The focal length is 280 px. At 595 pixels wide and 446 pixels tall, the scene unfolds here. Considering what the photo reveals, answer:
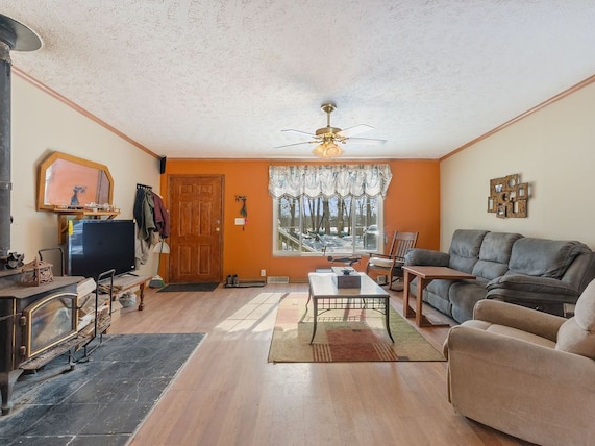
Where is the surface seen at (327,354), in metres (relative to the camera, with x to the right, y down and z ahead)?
(0.27, 1.18, 2.51)

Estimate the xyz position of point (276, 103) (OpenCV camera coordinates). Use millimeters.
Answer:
(-219, -1262, 2981)

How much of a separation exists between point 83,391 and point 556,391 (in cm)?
293

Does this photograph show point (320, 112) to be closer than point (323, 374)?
No

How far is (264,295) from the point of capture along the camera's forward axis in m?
4.49

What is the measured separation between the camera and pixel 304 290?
4.81m

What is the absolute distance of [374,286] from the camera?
9.73ft

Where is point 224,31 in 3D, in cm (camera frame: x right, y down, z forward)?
(-49, -128, 190)

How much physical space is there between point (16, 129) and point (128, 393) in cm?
241

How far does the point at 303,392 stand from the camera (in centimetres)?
199

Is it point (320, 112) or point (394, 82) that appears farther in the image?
point (320, 112)

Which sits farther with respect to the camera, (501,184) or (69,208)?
(501,184)

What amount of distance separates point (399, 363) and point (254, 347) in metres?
1.31

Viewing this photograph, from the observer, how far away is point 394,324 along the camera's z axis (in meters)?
3.20

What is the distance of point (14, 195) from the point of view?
2.48 m

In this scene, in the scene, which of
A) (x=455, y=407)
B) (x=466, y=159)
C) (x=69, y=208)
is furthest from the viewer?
(x=466, y=159)

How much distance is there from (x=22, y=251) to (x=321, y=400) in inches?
114

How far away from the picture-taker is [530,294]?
2.31 meters

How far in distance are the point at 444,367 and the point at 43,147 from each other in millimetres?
4169

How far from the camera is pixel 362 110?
3.16m

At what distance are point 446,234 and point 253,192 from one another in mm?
3722

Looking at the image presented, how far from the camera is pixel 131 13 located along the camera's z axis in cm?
174

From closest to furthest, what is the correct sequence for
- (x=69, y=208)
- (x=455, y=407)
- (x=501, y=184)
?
(x=455, y=407) → (x=69, y=208) → (x=501, y=184)
